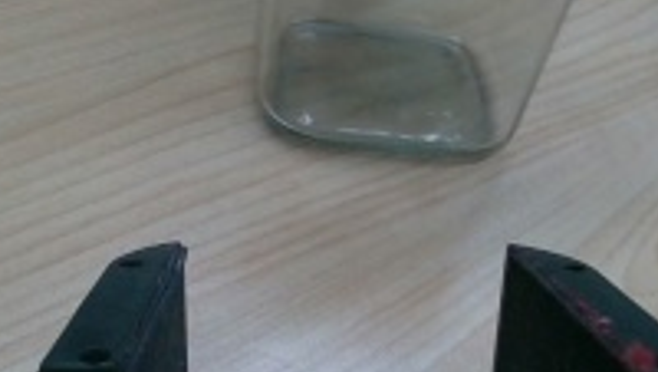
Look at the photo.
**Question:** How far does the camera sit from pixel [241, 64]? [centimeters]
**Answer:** about 21.8 centimeters

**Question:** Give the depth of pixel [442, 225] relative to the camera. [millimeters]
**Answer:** about 179 millimeters

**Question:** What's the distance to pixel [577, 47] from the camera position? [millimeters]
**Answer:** about 256 millimeters

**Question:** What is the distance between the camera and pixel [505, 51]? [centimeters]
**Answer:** about 18.1 centimeters

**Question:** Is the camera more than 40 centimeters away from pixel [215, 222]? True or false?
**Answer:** false

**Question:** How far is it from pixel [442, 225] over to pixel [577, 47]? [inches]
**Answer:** about 4.4 inches

